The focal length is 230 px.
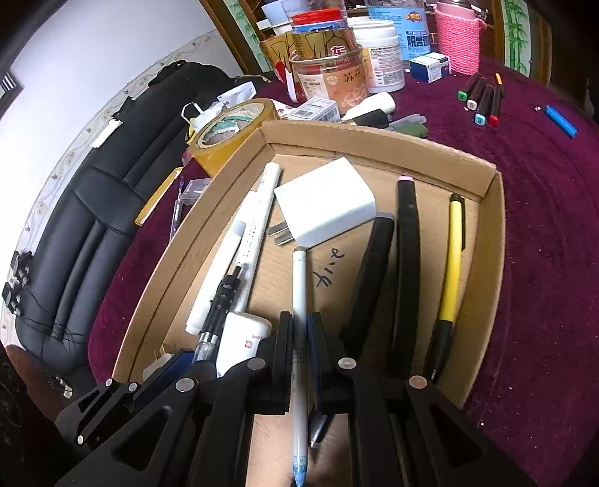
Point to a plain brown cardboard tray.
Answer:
[494,262]

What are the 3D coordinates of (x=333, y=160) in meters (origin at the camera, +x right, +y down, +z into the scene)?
(0.034, -0.086, 0.188)

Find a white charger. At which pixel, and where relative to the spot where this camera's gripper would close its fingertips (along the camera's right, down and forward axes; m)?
(326,202), offset (0.018, -0.070, 0.008)

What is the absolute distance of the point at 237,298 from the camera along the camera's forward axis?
5.97 inches

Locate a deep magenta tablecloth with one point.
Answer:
(543, 300)

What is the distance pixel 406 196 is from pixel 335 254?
6.2 cm

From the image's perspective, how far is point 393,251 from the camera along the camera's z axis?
13.5cm

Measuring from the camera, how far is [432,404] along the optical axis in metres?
0.051

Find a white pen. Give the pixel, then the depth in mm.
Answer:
(300, 318), 121 mm

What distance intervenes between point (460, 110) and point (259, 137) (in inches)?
9.77

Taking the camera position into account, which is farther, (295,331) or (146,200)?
(146,200)

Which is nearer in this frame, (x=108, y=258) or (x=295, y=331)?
(x=295, y=331)

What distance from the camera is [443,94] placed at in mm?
204

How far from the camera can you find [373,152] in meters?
0.154

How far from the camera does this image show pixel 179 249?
17.1 centimetres

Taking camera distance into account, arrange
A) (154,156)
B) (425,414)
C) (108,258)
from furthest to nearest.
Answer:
(154,156) > (108,258) > (425,414)

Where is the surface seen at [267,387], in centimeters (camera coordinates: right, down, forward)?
(-1.0, 4.4, 7.0)

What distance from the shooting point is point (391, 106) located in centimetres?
19.4

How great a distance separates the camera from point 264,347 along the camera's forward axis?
91 mm

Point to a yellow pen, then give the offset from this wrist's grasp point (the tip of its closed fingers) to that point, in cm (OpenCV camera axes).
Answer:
(451, 270), offset (9.3, -2.9, -1.4)

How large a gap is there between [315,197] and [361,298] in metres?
0.068

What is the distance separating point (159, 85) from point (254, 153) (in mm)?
1182
